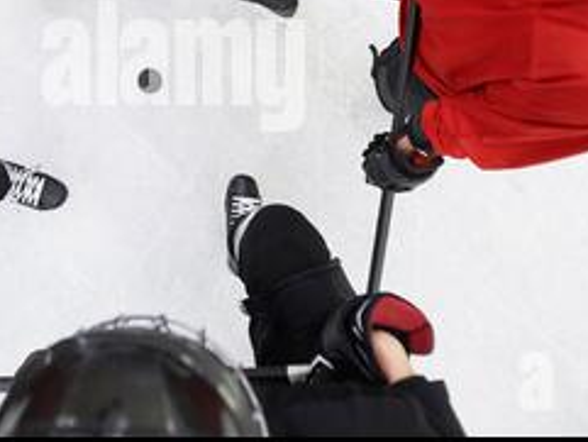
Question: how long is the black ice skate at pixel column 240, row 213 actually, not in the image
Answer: 0.9 ft.

